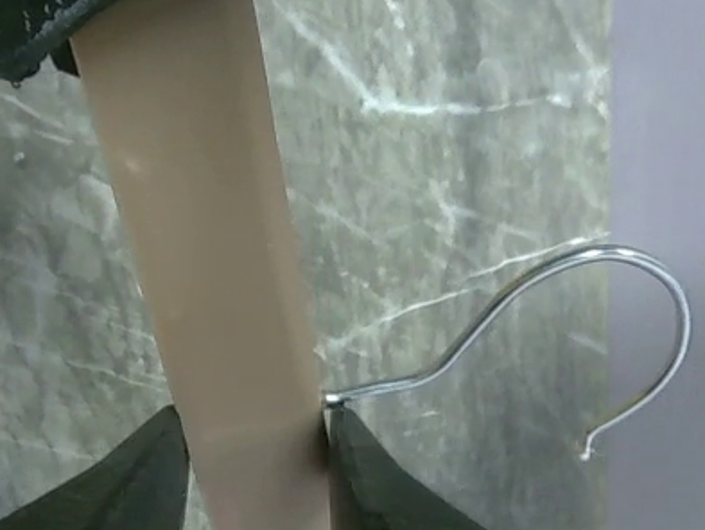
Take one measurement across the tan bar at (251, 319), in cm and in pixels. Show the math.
True span ~ 2.8 cm
Opposite edges: (156, 337), (309, 309)
Span in pixels = sqrt((309 - 156)**2 + (337 - 309)**2) = 156 px
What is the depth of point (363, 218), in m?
0.371
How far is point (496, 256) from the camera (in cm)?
44.9
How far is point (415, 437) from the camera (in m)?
0.408
